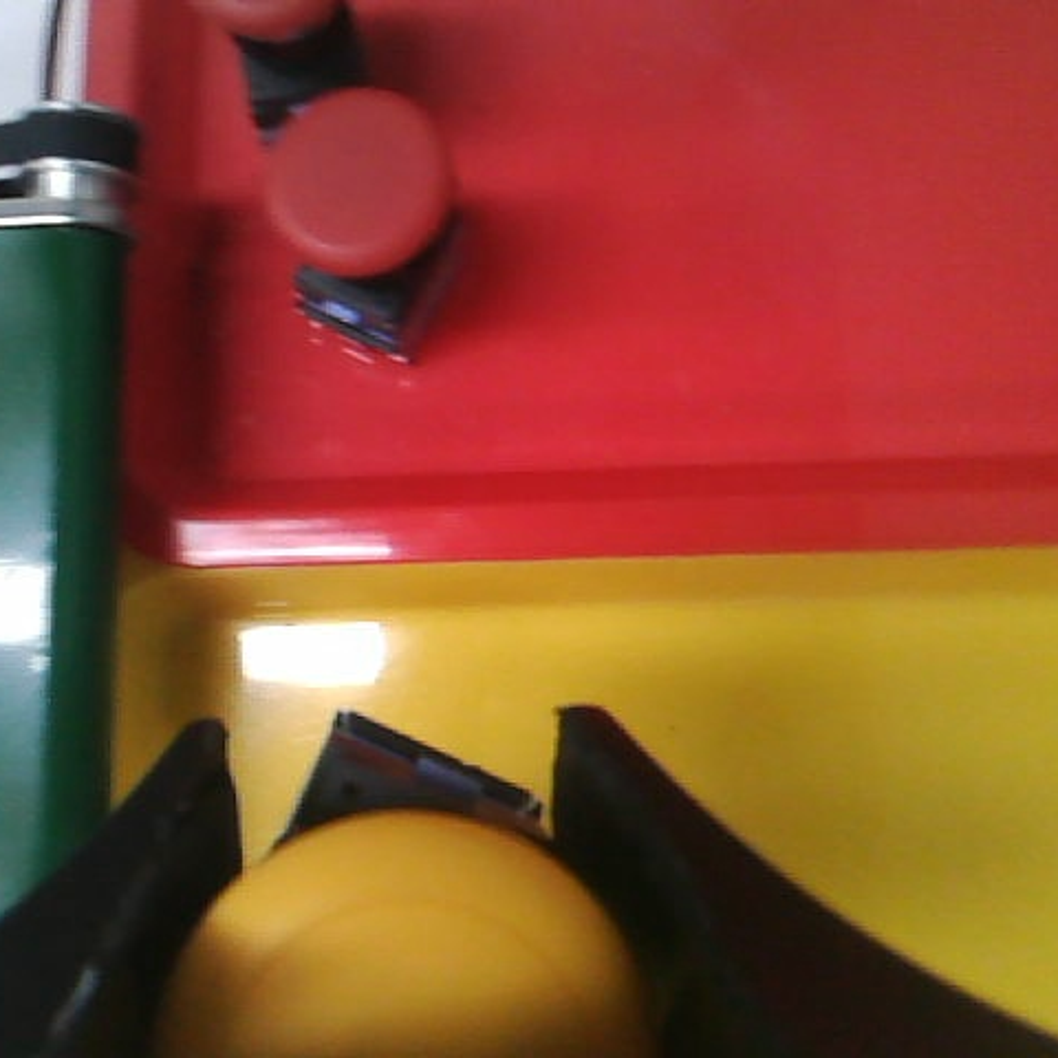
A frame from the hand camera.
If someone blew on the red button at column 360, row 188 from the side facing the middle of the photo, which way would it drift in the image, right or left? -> left
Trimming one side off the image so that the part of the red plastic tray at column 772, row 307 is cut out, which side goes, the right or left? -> right
